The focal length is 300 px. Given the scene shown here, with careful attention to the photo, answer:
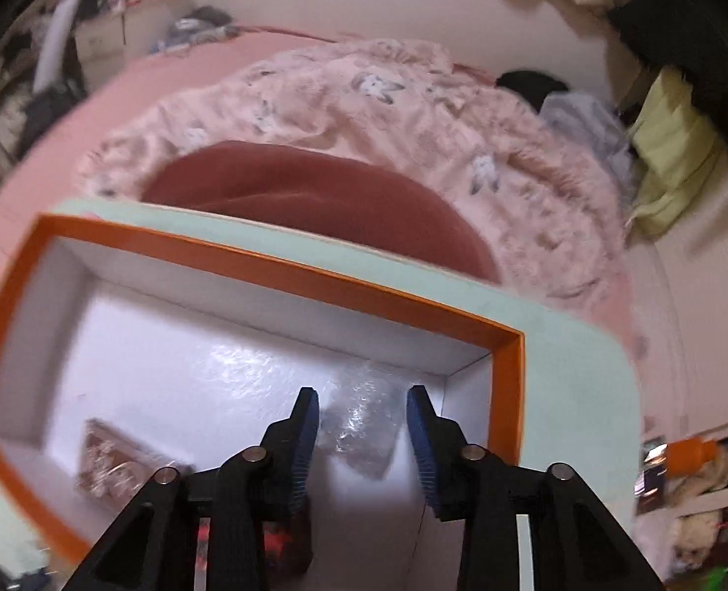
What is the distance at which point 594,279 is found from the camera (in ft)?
1.777

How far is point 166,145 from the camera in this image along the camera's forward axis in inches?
14.77

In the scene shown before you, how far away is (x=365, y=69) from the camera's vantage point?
386 millimetres

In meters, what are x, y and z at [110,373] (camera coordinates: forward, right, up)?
(0.125, -0.146, -0.042)

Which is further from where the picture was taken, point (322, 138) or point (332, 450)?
point (322, 138)

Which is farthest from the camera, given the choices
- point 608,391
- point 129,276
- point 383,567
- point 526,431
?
point 608,391

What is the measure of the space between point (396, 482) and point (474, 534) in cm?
9.6

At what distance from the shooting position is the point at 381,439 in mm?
141

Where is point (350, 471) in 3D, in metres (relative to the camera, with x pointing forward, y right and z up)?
(0.130, -0.007, -0.085)

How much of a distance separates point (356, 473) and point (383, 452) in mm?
18

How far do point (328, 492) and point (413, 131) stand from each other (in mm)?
443

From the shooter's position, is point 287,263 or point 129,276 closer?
point 287,263

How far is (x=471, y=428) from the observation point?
4.79 inches

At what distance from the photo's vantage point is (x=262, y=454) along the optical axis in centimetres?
7.4

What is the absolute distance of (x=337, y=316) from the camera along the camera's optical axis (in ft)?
0.438

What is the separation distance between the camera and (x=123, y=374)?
128mm

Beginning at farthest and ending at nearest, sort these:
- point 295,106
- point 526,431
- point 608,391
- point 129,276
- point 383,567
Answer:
point 295,106 > point 608,391 > point 526,431 > point 129,276 > point 383,567

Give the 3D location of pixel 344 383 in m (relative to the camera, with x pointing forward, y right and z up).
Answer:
(0.152, -0.010, -0.045)

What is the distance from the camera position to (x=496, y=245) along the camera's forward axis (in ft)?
1.311

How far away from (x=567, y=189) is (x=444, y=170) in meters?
0.422

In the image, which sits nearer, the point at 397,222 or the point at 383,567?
the point at 383,567

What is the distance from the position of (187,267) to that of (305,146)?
1.230ft
